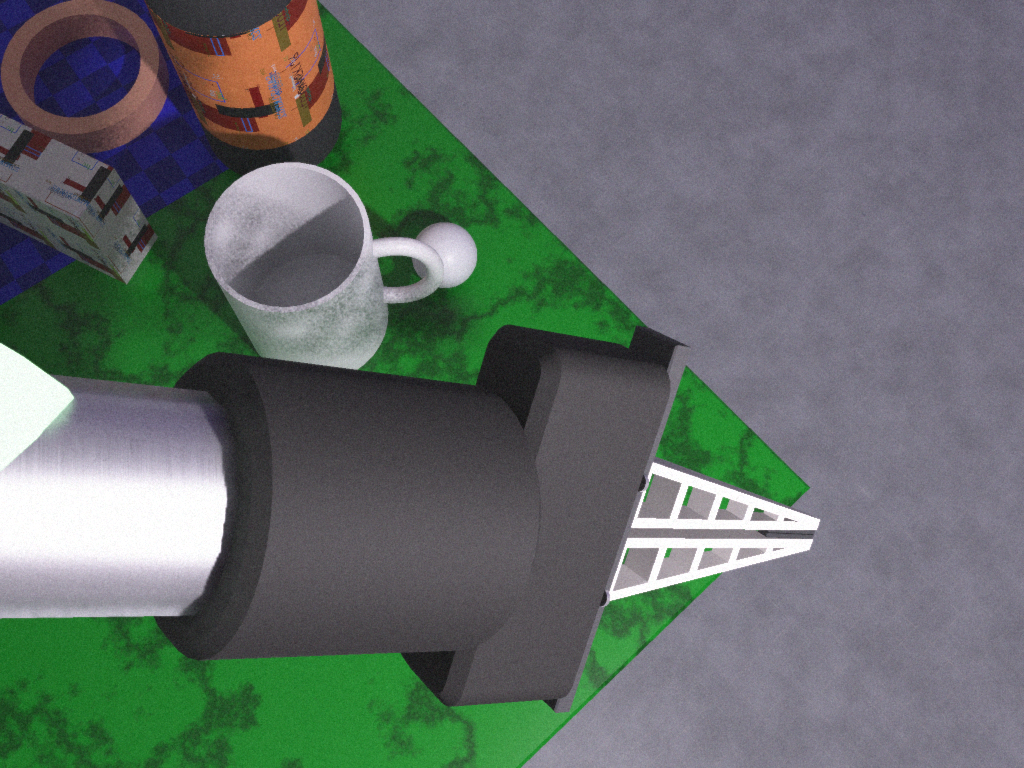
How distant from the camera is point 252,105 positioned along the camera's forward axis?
653mm

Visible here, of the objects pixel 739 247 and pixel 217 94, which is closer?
pixel 217 94

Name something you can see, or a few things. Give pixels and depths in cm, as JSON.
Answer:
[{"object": "ball", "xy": [451, 252], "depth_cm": 68.3}]

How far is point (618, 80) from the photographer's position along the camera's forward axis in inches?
69.56

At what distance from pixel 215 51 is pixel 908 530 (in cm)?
123.4

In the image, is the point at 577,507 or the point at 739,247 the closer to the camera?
the point at 577,507

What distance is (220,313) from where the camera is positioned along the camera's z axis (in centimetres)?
70.9

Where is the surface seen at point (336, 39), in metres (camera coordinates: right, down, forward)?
(-0.117, -0.230, 0.771)

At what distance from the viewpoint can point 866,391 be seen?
1618 millimetres

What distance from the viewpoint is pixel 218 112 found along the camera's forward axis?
66.4 cm

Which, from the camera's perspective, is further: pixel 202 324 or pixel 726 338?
pixel 726 338

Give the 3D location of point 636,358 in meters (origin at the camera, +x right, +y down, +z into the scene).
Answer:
(0.032, -0.007, 0.299)

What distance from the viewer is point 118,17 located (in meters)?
0.745

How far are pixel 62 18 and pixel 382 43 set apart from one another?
3.540 ft

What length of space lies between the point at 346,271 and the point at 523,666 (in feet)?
1.476

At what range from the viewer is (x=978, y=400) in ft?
5.303

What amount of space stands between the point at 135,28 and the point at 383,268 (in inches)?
8.91

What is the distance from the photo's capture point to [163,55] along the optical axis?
2.508 ft
